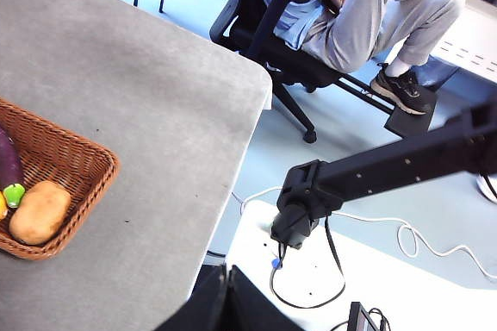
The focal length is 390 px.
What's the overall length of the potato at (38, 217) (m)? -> 0.089 m or so.
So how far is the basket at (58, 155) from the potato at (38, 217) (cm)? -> Somewhere around 13.2 cm.
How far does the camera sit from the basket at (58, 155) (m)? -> Around 0.589 m.
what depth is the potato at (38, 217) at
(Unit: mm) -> Approximately 493 mm.
